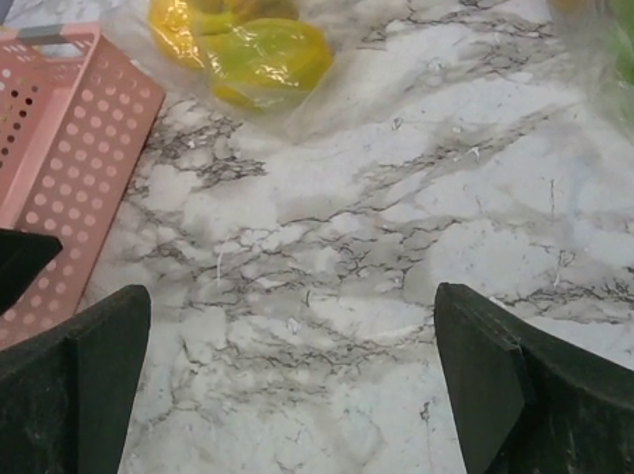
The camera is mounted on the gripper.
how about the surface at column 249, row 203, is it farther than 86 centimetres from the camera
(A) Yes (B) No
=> (B) No
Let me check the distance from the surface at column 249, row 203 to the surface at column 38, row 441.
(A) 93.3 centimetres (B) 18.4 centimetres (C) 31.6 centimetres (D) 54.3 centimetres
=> (C) 31.6 centimetres
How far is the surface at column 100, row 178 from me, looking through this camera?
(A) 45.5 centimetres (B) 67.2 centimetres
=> (A) 45.5 centimetres
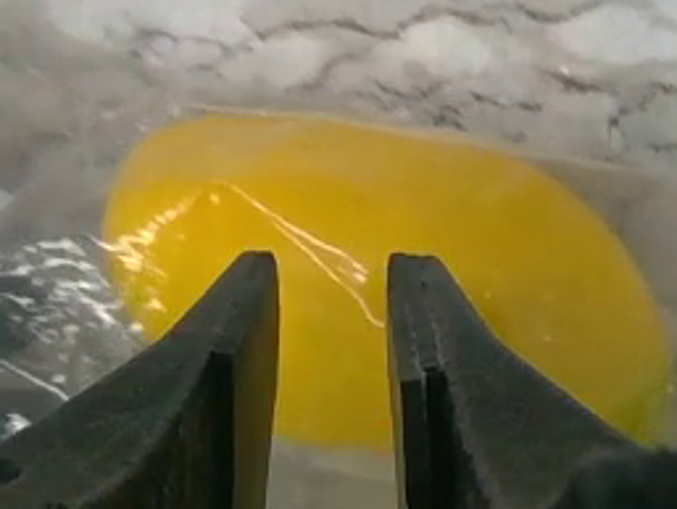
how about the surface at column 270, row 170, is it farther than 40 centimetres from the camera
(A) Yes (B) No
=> (B) No
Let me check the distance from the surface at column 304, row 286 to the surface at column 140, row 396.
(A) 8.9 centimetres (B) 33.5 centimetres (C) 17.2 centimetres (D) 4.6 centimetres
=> (A) 8.9 centimetres
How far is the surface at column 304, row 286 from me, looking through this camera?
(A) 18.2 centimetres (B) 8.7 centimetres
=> (A) 18.2 centimetres
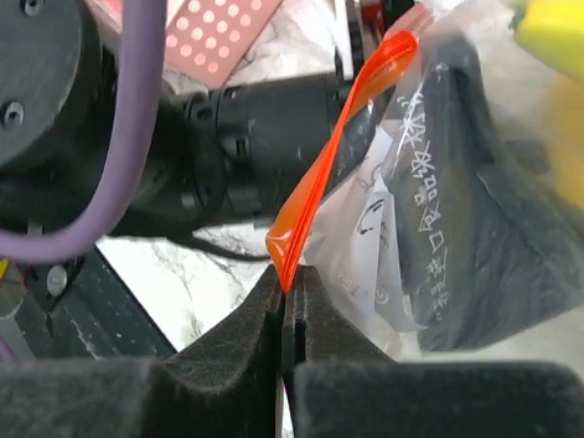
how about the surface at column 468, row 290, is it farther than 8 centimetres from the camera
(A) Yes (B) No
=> (A) Yes
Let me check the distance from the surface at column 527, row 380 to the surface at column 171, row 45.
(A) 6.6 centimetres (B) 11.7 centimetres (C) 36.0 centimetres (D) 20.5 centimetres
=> (C) 36.0 centimetres
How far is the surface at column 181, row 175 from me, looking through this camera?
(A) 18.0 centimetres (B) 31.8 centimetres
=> (A) 18.0 centimetres
